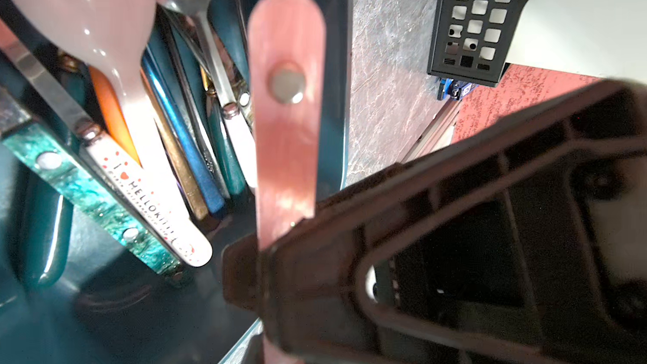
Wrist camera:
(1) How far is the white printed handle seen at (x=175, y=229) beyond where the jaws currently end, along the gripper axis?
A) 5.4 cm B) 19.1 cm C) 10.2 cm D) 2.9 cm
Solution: A) 5.4 cm
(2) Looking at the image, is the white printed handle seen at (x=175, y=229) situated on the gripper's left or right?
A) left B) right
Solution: A) left
